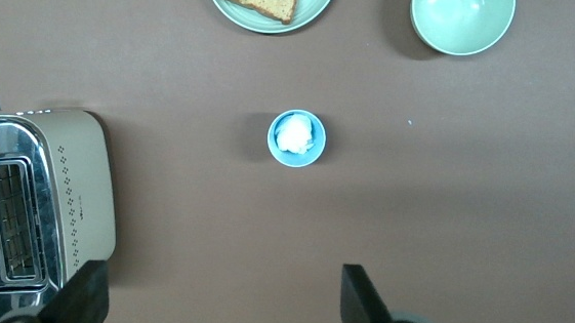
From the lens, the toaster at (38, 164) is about 45.9 cm away.
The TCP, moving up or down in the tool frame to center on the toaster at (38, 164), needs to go 0.3 cm up.
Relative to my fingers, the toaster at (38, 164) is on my left.
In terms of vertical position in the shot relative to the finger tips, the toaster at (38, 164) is further up.
